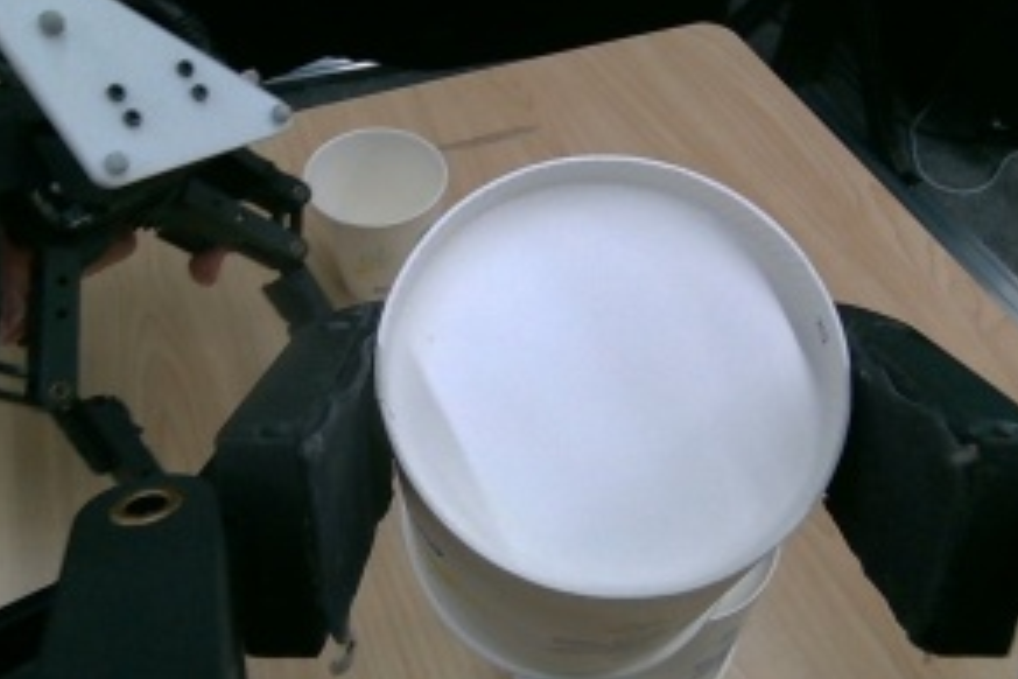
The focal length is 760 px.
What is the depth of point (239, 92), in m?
0.236
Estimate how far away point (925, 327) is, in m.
0.451
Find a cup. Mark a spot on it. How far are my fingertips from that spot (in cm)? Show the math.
Where the fingertips would meet: at (597, 362), depth ~ 11.2 cm
Cup: at (376, 169), depth ~ 41.1 cm
Ahead = object depth - fingertip depth = 41.1 - 11.2 = 29.9 cm
Right of the fingertips ~ -9.6 cm
Down from the fingertips ~ -8.6 cm
Straight-line distance = sqrt(ahead**2 + right**2 + down**2) = sqrt(29.9**2 + (-9.6)**2 + (-8.6)**2) = 32.6 cm
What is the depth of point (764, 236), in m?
0.089
